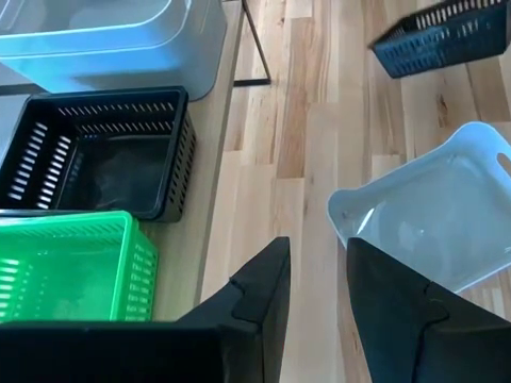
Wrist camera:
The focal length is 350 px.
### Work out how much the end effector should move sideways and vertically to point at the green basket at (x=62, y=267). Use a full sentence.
To aim the arm at the green basket at (x=62, y=267), jog it 21.6 cm left and 10.9 cm down.

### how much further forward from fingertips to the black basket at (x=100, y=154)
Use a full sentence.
Along where the gripper points, the separation between its tips and the black basket at (x=100, y=154) is 24.9 cm.

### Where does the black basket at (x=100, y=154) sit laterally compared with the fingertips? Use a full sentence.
The off-center distance of the black basket at (x=100, y=154) from the gripper centerline is 21.0 cm left.

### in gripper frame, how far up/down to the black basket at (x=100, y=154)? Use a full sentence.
The gripper's vertical error to the black basket at (x=100, y=154), expressed in its own frame, is 2.7 cm down.

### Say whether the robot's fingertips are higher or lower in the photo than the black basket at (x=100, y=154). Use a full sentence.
The robot's fingertips are lower in the photo.

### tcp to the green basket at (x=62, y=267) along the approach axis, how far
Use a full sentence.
In the gripper's forward direction, the gap from the tips to the green basket at (x=62, y=267) measures 16.6 cm.

